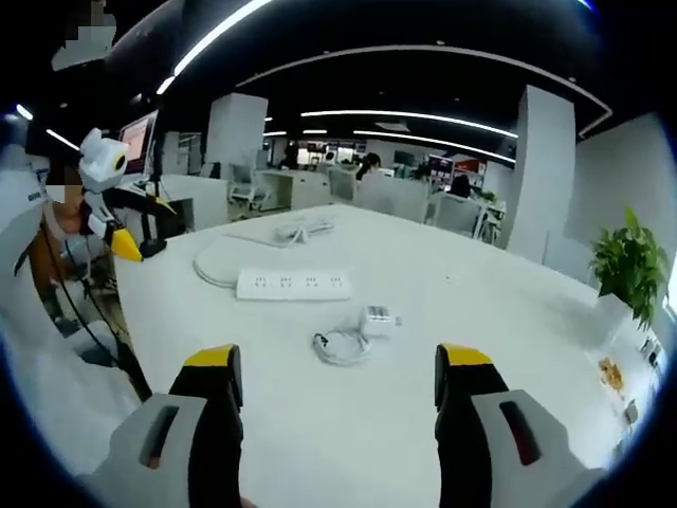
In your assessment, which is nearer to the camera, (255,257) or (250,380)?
(250,380)

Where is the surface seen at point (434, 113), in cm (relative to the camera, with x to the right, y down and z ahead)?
(202.6, -291.4, 371.8)

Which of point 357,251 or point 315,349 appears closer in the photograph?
point 315,349

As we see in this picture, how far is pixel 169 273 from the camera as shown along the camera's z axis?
390 mm

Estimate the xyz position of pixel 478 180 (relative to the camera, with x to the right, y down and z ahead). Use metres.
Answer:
(3.241, -1.658, 4.213)

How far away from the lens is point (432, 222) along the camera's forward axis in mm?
2019

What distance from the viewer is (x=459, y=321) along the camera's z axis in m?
0.367

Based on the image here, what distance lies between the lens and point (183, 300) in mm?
325

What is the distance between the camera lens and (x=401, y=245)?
2.445 feet

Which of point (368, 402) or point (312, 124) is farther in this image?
point (312, 124)

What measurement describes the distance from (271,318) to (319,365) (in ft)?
0.384

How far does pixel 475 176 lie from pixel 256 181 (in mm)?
4630

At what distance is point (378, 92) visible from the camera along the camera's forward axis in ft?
12.171

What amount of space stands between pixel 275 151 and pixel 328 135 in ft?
4.588

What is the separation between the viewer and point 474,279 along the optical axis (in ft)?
1.775

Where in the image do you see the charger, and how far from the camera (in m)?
(374, 320), 0.308 m

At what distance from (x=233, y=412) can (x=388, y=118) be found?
563.0cm

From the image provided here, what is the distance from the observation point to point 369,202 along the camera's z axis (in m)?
1.480
